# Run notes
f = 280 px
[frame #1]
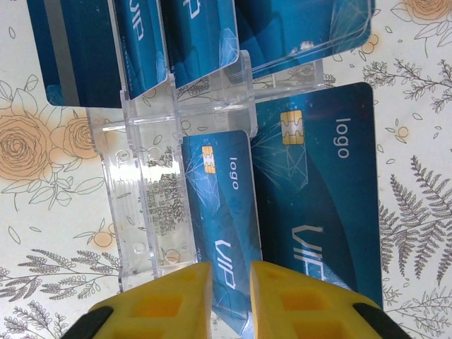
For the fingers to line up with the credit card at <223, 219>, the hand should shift 0.3cm left.
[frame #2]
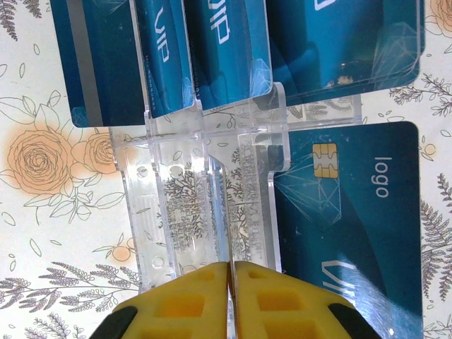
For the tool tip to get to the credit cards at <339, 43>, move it 2.9cm right, 7.1cm up and 1.1cm forward.
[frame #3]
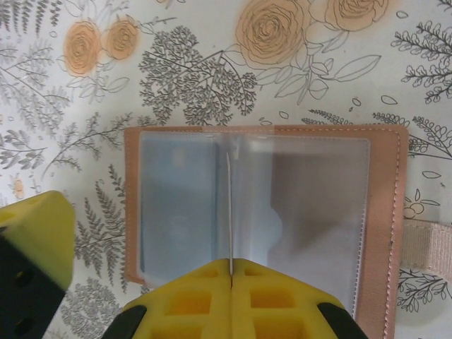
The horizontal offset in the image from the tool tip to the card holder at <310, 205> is 4.0cm right.
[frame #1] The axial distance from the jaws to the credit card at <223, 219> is 1.9cm.
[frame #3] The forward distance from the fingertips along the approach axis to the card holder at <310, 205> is 4.7cm.
